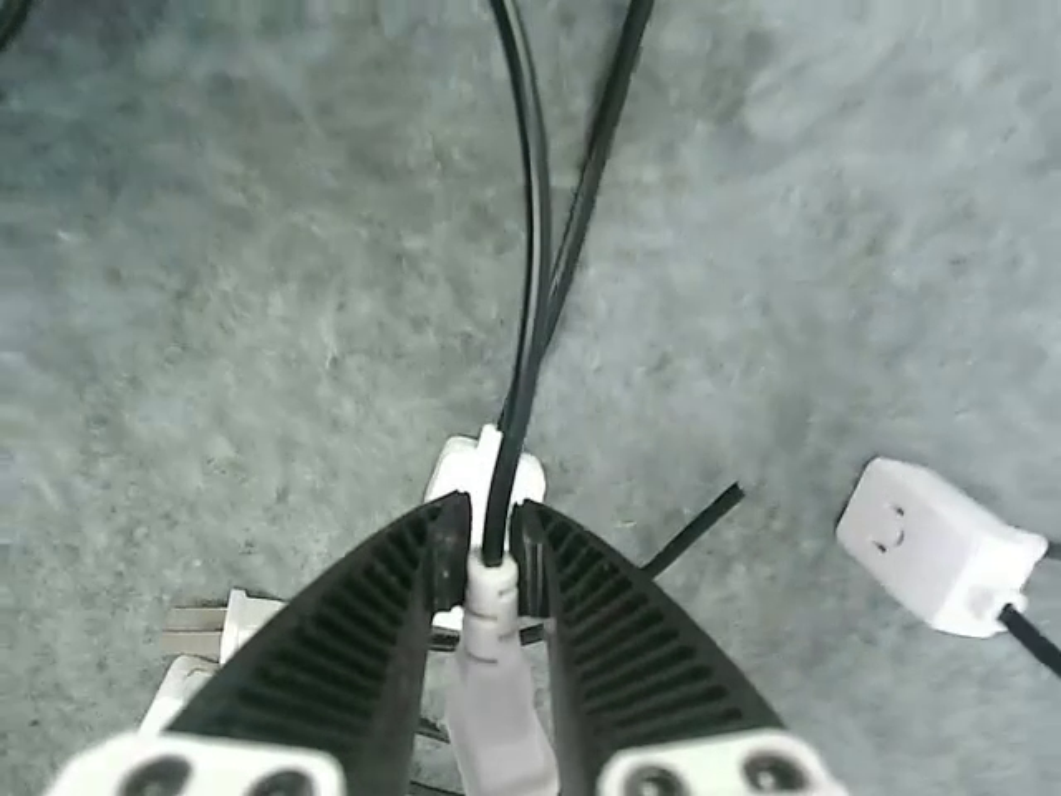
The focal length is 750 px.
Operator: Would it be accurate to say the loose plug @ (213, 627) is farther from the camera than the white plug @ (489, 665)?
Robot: Yes
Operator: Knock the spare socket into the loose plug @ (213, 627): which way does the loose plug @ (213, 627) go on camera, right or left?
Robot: Left
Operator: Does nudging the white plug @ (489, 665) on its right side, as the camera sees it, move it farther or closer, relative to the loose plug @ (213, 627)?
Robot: Closer
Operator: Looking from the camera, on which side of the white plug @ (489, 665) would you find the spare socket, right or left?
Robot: Right
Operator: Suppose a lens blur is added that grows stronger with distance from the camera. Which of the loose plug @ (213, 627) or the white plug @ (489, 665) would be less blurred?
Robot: The white plug
